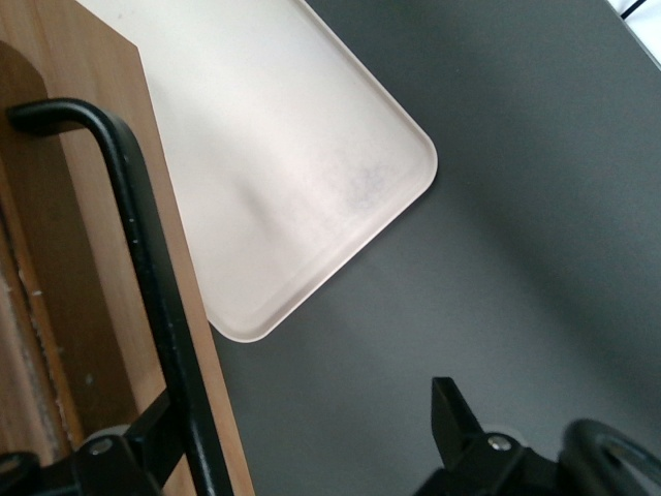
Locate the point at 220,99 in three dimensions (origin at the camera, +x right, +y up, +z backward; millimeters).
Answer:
(-107, 138, -368)

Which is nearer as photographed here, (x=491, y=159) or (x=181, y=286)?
(x=181, y=286)

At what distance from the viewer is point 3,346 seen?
0.346ft

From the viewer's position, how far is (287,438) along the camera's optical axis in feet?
1.339

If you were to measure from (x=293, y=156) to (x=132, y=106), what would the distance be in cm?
18.3

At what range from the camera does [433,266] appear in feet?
1.230

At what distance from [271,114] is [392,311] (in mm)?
218

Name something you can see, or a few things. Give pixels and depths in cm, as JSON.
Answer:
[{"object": "handle", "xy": [135, 237], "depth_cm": 11.5}]

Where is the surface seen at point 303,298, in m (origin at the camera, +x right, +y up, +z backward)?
(-0.031, -0.048, -0.383)

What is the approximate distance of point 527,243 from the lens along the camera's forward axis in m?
0.366

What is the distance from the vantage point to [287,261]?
15.08 inches

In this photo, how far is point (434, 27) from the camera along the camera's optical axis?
1.141ft

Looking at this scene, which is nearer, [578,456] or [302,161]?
[578,456]

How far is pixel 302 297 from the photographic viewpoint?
1.261 feet

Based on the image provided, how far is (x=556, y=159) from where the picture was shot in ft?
1.165

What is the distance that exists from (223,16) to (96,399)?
0.348 m

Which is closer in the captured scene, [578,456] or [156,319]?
[578,456]

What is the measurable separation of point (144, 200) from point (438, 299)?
1.016ft
